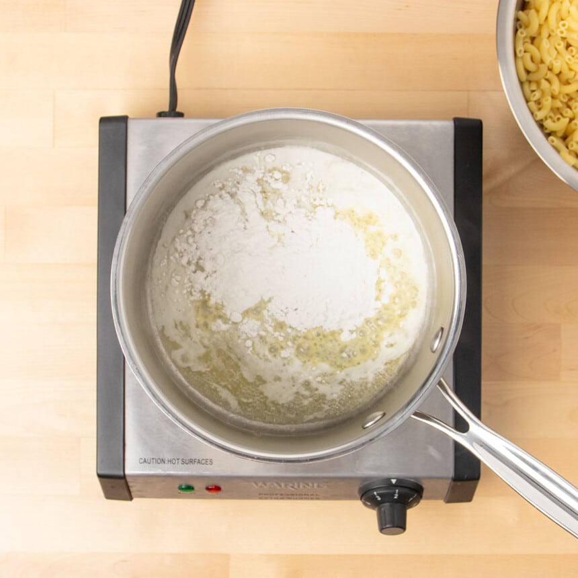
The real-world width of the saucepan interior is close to 22.9 cm.
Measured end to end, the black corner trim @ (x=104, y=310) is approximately 27.5 cm.
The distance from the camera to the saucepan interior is 62.5 cm.
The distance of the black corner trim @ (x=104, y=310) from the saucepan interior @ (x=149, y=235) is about 7.6 cm.
